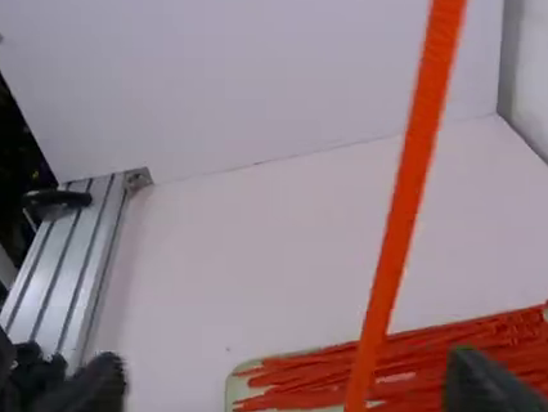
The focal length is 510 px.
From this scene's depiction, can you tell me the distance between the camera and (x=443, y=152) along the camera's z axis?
0.809 meters

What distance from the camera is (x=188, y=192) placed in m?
0.852

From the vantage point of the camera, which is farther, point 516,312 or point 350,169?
point 350,169

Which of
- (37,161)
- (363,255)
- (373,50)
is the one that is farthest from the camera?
(37,161)

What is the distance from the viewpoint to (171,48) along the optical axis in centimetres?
74.5

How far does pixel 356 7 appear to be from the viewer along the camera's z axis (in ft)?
2.411

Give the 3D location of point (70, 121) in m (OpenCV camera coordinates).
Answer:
(-0.326, -0.135, 0.807)

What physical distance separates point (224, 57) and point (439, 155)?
37.3cm

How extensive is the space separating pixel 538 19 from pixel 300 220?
46.1cm

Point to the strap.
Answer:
(411, 173)

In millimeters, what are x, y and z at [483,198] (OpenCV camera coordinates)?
(295, -10, 705)

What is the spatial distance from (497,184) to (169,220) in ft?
1.634

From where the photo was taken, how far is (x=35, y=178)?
6.220 ft

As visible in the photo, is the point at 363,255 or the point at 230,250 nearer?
the point at 363,255

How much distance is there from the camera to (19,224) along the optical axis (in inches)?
80.48

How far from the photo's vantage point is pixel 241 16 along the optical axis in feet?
2.382

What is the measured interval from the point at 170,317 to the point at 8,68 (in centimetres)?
44.6

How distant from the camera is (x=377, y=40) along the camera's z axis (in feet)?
2.517
